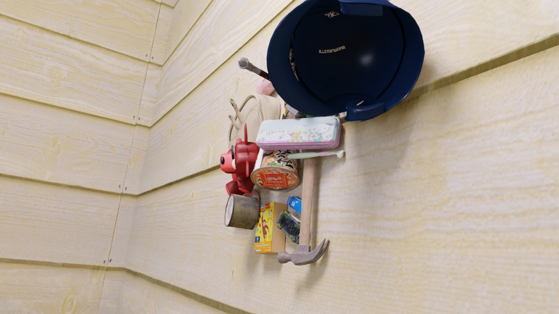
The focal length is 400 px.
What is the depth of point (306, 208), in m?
0.915
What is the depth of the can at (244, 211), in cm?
109.8
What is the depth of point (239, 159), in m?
1.063
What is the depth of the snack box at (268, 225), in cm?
105.0
